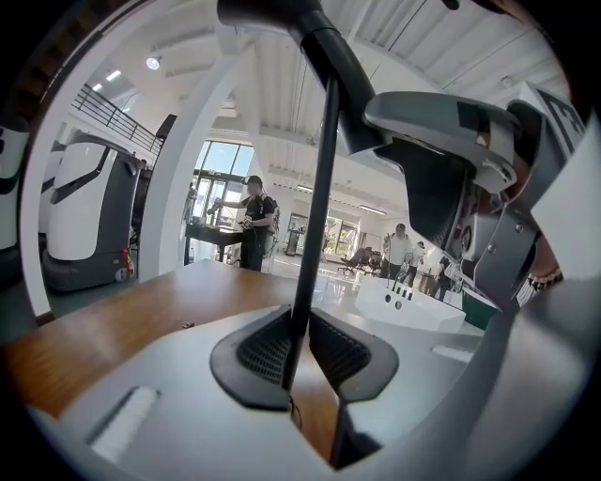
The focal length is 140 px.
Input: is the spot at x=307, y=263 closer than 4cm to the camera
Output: No
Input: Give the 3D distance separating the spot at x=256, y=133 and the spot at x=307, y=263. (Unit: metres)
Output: Around 3.184m
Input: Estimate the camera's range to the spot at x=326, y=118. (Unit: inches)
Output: Around 3.6in
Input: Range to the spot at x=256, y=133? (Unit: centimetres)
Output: Around 235.5cm
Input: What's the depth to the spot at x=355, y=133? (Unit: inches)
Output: Around 4.3in
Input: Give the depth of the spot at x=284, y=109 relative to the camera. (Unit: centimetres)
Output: Around 184.5cm
